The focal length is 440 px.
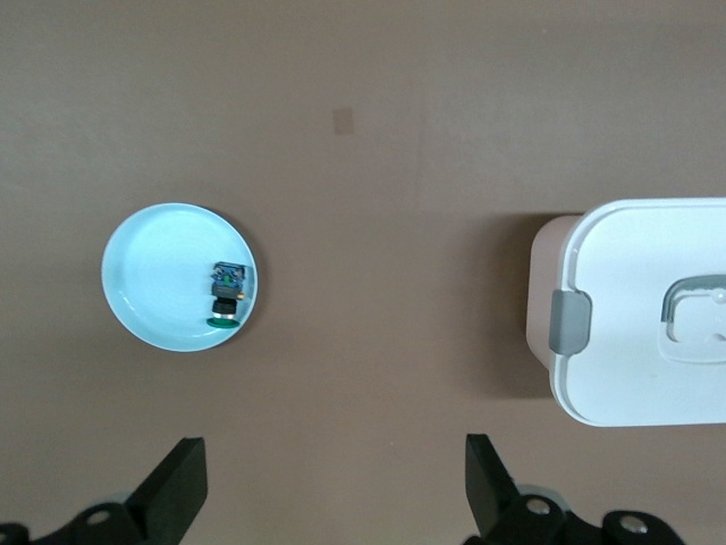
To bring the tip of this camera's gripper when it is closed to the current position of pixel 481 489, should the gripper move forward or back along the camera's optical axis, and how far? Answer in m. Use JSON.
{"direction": "back", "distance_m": 0.037}

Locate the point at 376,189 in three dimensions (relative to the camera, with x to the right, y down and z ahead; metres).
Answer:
(0.011, -0.108, 0.541)

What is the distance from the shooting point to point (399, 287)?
1.857 feet

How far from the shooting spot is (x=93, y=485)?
0.59 metres

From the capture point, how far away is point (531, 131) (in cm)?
53.9

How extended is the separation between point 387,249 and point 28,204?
1.422ft

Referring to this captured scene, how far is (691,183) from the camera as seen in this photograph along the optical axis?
563 millimetres

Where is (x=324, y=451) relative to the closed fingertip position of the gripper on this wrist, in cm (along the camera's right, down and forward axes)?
(-4.7, 17.7, 43.9)

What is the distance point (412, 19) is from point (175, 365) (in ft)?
1.69

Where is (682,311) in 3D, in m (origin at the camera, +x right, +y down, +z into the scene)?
(0.311, 0.034, 0.429)

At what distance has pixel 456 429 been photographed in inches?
23.97

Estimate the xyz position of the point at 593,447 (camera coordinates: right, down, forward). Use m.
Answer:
(0.327, 0.245, 0.627)

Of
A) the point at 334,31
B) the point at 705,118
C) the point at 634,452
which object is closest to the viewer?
the point at 334,31

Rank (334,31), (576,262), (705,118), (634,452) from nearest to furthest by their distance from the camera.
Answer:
1. (576,262)
2. (334,31)
3. (705,118)
4. (634,452)

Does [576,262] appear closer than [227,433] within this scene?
Yes

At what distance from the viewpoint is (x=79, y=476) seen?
588 millimetres

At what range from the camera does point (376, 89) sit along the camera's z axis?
51.9cm

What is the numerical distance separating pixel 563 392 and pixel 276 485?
0.40m

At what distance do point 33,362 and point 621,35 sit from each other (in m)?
0.83

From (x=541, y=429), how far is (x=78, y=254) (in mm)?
652

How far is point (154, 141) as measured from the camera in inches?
20.27

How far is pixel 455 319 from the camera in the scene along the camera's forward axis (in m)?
0.58

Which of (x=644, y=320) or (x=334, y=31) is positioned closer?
(x=644, y=320)

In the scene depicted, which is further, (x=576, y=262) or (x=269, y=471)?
(x=269, y=471)

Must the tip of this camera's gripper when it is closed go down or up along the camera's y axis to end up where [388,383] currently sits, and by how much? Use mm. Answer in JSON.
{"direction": "down", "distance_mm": 80}

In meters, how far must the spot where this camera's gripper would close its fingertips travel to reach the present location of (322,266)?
0.40

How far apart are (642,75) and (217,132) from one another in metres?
0.52
